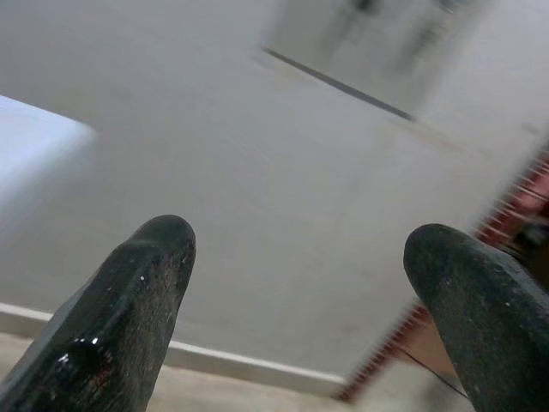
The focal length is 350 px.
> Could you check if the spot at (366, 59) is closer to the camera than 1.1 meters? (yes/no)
Yes
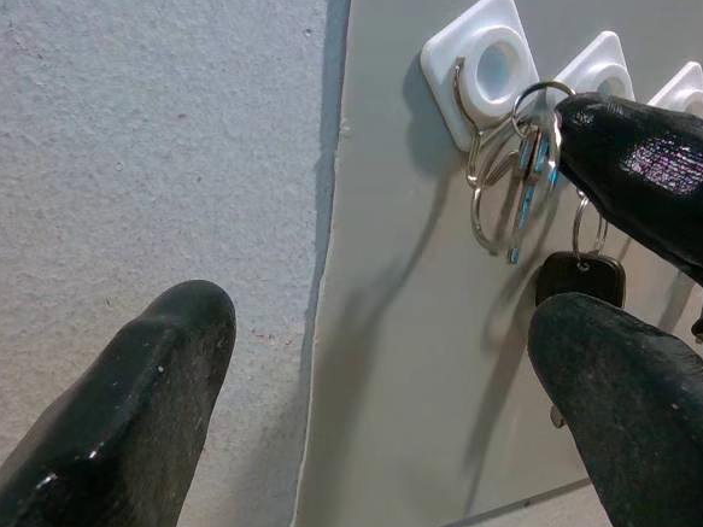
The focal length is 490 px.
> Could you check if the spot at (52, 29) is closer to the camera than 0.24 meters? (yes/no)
Yes
